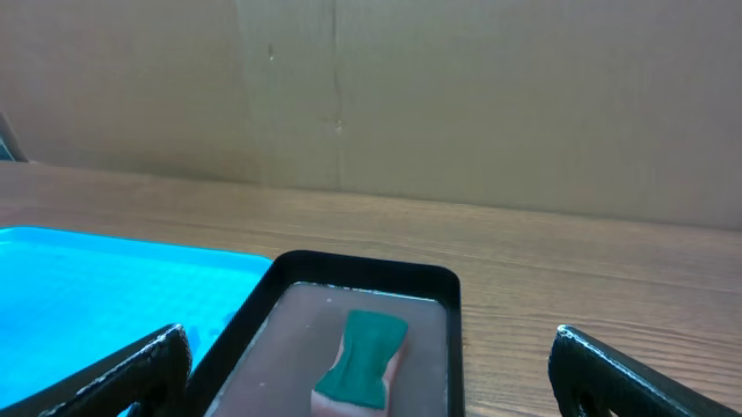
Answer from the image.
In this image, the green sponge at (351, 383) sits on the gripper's left.
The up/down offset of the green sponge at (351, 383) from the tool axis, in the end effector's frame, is 15.3 centimetres down.
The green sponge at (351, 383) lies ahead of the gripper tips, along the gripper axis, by 11.7 centimetres.
